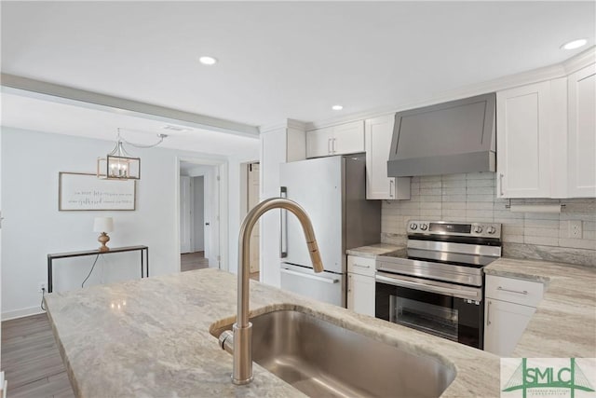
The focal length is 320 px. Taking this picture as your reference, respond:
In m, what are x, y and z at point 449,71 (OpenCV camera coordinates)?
(1.02, -0.86, 2.17)

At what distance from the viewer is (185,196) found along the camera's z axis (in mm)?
8117

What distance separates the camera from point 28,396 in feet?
7.41

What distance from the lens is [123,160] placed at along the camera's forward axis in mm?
3770

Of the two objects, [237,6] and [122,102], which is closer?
[237,6]

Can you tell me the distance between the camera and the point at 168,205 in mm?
5027

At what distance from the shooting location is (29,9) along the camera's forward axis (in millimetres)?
1468

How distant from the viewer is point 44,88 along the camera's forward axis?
7.57 feet

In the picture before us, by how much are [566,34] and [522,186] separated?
97cm

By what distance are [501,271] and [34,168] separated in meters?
4.86

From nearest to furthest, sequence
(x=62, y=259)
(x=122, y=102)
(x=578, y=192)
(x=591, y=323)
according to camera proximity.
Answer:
(x=591, y=323)
(x=578, y=192)
(x=122, y=102)
(x=62, y=259)

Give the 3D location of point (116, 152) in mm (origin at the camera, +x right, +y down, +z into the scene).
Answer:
(-2520, -648, 4500)

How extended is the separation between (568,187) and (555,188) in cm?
7

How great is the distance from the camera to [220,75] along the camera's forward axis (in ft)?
7.29

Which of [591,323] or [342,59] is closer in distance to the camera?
[591,323]

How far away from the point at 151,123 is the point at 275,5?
8.07ft

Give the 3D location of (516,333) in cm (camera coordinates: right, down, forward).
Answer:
(139, 86, 206)

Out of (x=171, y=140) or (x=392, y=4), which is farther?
(x=171, y=140)

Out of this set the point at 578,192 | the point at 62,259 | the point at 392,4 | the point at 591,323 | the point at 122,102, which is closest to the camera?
the point at 591,323

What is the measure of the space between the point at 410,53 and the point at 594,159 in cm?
124

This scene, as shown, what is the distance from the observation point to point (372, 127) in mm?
3088

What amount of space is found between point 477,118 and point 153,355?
2.54 metres

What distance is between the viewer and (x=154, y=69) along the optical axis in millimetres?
2115
